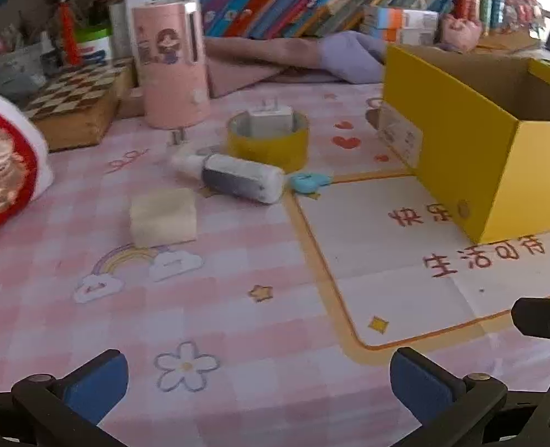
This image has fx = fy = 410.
In camera coordinates, point (55, 149) has a depth of 47.9 centimeters.
In camera coordinates, point (300, 194) has a depth of 38.9 centimeters.
In camera coordinates, point (325, 184) has a depth of 39.9 centimeters.
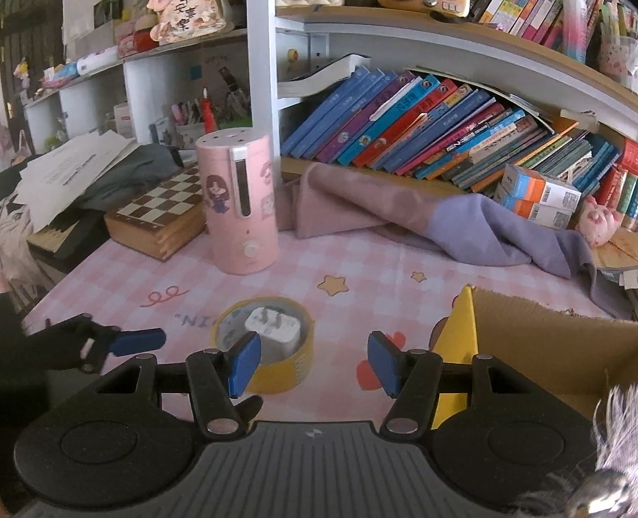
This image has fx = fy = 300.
In camera coordinates, point (138, 147) has a depth of 50.6 centimeters.
In camera coordinates, point (422, 414) has a depth of 6.0 centimeters.
In camera coordinates, point (403, 364) has a depth of 9.4 centimeters.
